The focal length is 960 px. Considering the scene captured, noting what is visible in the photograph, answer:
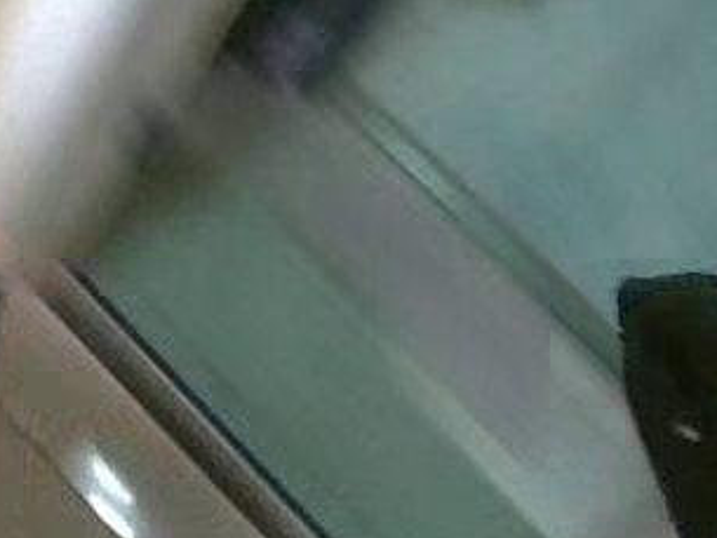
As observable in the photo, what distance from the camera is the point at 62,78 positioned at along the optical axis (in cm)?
75.2

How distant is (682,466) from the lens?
9.2cm

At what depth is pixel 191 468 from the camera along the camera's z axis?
999 millimetres

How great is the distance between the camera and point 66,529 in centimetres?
88.0

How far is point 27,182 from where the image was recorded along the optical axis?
2.625 ft
